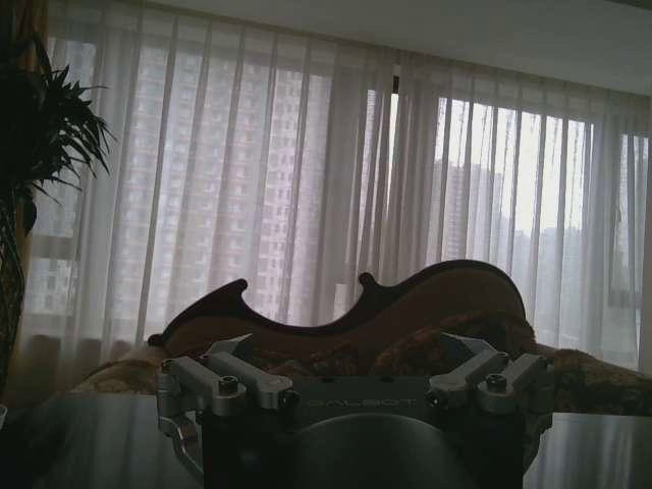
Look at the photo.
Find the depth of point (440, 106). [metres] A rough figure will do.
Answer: Roughly 2.5 metres
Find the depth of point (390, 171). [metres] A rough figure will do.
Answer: Roughly 2.4 metres
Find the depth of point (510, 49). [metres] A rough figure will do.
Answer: Roughly 2.1 metres
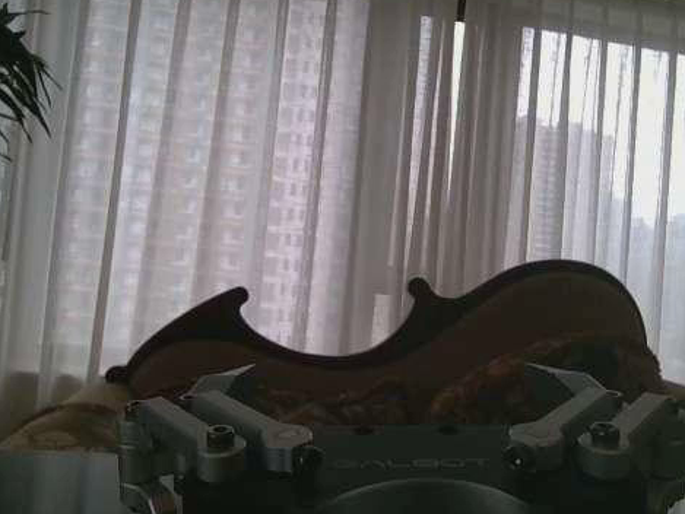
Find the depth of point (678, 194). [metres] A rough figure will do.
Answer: Roughly 2.5 metres
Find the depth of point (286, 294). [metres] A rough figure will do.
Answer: Roughly 2.3 metres
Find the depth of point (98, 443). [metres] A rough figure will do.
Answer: Roughly 1.2 metres
